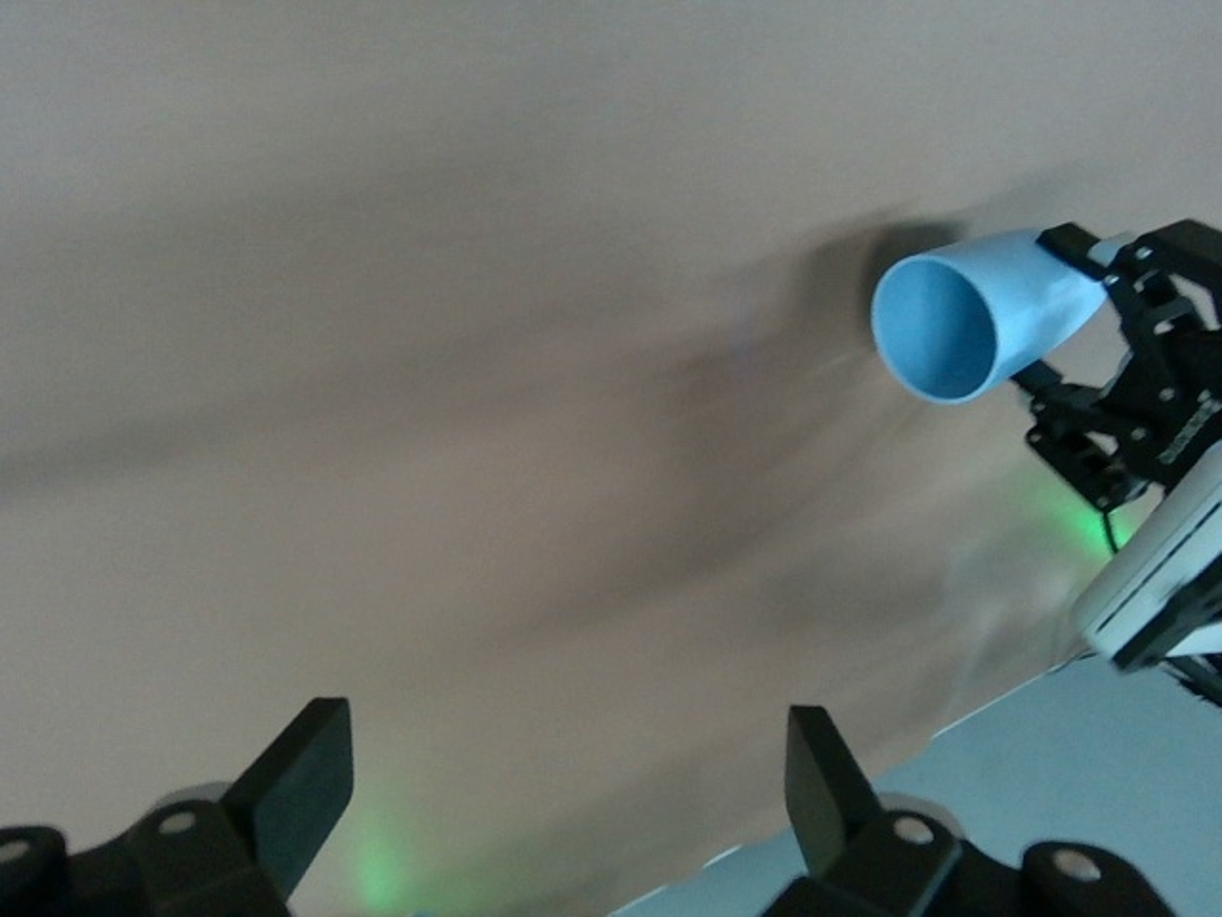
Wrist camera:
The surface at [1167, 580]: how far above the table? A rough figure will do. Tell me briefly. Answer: It's 198 mm up.
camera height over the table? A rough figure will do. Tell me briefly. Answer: The camera is at 292 mm.
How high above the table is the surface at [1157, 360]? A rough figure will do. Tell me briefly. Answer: Its height is 137 mm.
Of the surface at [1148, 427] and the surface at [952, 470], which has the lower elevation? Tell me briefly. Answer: It's the surface at [952, 470].
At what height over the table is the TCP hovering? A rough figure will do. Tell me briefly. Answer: I'd estimate 204 mm.
